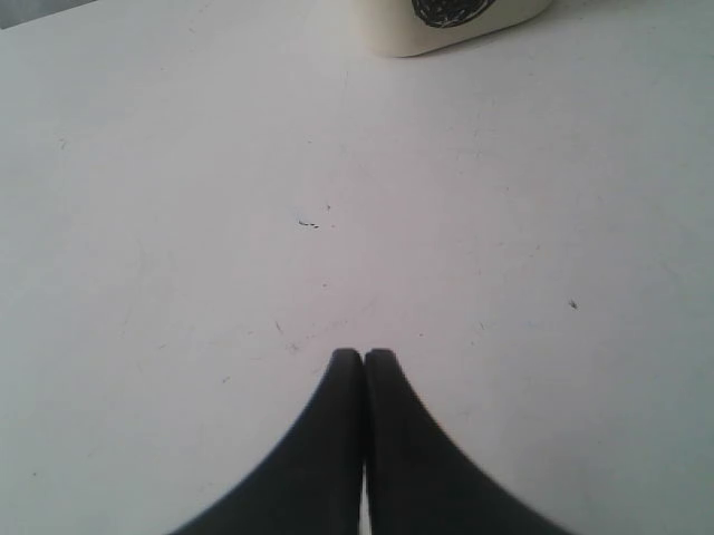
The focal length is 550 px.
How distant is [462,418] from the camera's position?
0.722ft

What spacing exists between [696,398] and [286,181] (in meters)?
0.246

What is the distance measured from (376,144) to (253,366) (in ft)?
0.554

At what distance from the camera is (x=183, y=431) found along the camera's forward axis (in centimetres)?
24.5

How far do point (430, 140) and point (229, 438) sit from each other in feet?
0.696

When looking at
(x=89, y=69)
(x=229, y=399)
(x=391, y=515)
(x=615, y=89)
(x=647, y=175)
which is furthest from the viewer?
(x=89, y=69)

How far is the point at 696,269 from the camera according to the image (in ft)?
0.803

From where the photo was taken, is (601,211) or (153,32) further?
(153,32)

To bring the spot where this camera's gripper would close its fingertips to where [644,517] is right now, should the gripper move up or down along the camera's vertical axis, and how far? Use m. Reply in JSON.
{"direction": "down", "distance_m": 0.059}

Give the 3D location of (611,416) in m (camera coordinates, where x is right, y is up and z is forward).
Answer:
(0.097, -0.065, 0.208)

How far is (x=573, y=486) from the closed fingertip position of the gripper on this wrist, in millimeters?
119

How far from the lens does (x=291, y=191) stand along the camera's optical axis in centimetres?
34.6

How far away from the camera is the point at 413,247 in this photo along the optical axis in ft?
0.950

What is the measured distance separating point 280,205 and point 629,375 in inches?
8.25

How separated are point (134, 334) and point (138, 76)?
30.5cm

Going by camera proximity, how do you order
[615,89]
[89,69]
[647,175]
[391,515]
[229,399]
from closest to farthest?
1. [391,515]
2. [229,399]
3. [647,175]
4. [615,89]
5. [89,69]

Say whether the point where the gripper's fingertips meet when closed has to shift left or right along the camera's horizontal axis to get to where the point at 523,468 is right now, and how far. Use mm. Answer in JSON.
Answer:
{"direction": "right", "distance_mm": 60}

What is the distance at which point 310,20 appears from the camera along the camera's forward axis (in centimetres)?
50.7

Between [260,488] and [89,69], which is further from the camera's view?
[89,69]

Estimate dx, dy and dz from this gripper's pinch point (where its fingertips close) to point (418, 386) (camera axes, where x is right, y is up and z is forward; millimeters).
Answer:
(26, -29, 114)

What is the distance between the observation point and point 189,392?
25.9 centimetres

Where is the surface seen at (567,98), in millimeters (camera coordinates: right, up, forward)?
(134, 91, 348)

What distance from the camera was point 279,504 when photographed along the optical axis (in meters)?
0.064

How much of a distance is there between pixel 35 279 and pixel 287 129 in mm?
189

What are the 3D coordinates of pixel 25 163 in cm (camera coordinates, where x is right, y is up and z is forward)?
(-26.4, 6.4, 44.4)

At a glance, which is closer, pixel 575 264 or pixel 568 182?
pixel 575 264

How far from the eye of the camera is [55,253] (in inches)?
14.03
